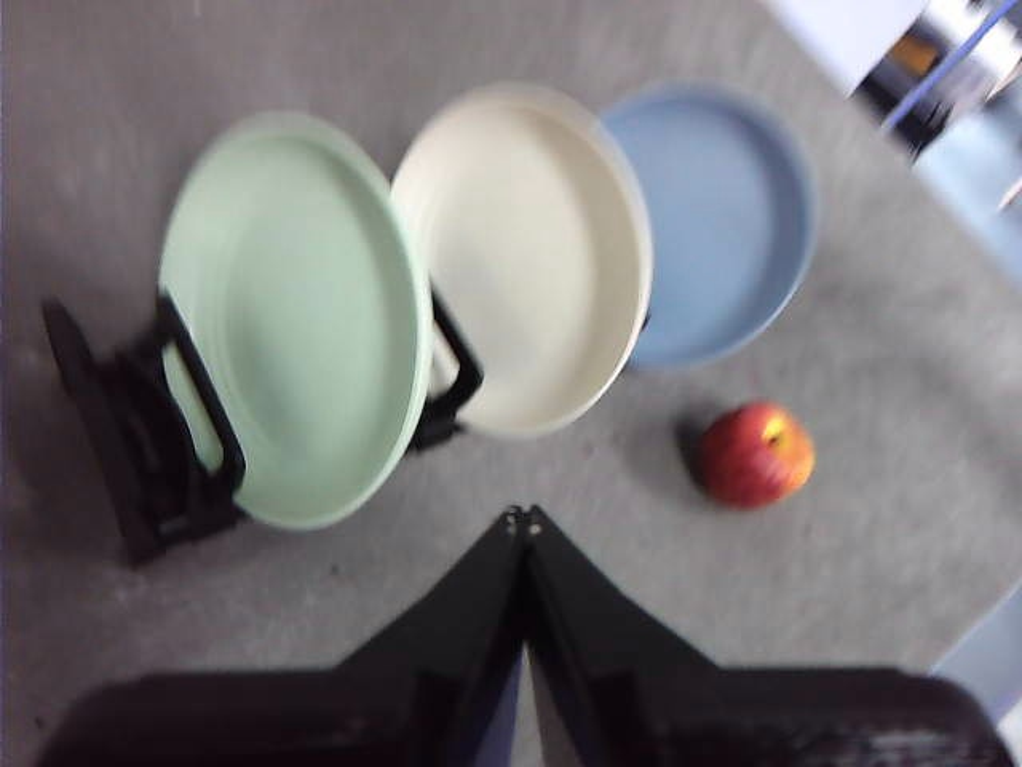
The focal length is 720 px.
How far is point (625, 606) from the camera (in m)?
0.09
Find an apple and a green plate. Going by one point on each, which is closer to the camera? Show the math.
Apple: pixel (757, 454), depth ≈ 48.6 cm
Green plate: pixel (299, 291), depth ≈ 35.6 cm
Depths: 35.6 < 48.6
Closer to the camera: green plate
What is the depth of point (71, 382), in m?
0.35
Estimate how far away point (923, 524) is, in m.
0.59
